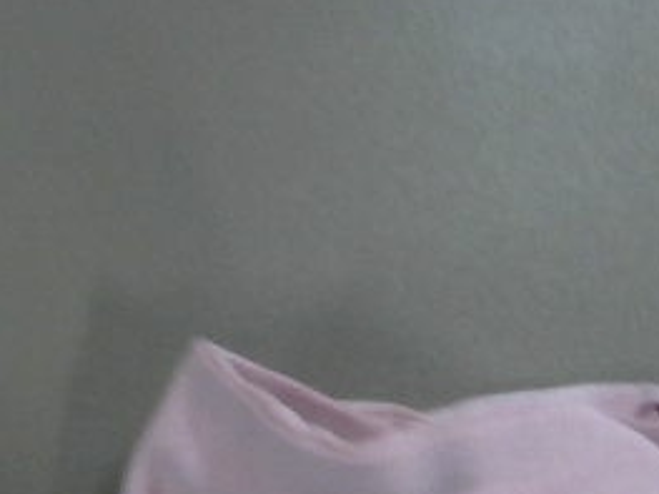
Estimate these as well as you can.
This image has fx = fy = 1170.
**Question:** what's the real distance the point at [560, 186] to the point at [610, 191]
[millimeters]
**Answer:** My estimate is 9 millimeters.

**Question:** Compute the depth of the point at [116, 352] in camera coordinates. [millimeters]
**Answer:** I'd estimate 201 millimeters.

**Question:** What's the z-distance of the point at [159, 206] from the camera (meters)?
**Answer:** Approximately 0.210 meters.

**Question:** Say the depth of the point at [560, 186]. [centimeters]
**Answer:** Close to 22.1 centimeters.

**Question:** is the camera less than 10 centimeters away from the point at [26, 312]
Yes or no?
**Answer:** no

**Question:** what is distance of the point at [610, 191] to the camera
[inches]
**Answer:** Roughly 8.7 inches from the viewpoint.

